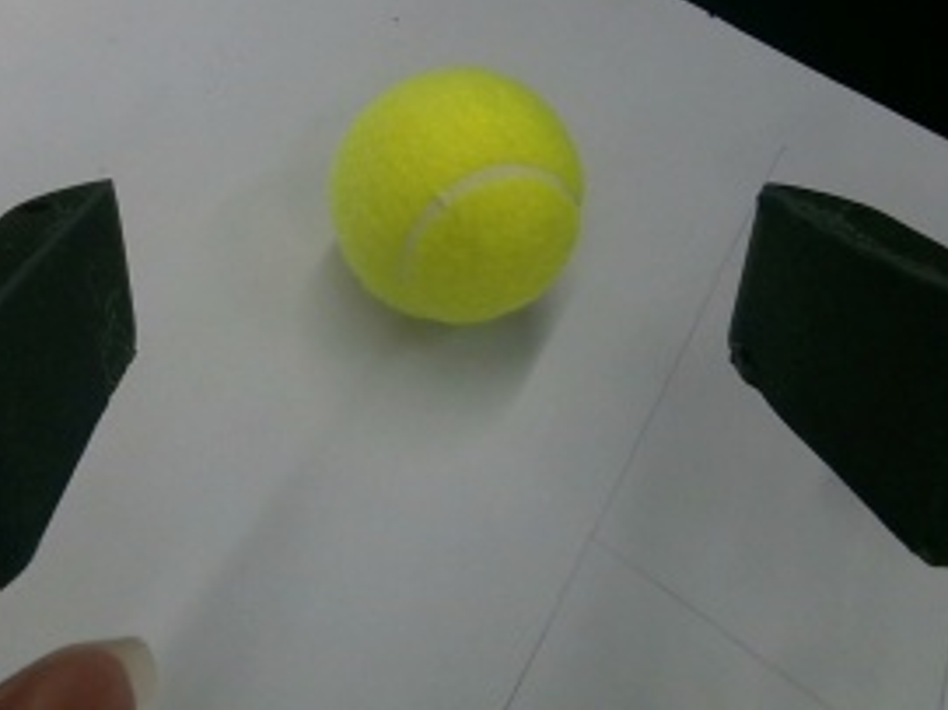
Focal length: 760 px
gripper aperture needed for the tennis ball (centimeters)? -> Just about 6.2 cm.
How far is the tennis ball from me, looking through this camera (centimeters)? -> It's 17.2 cm away.
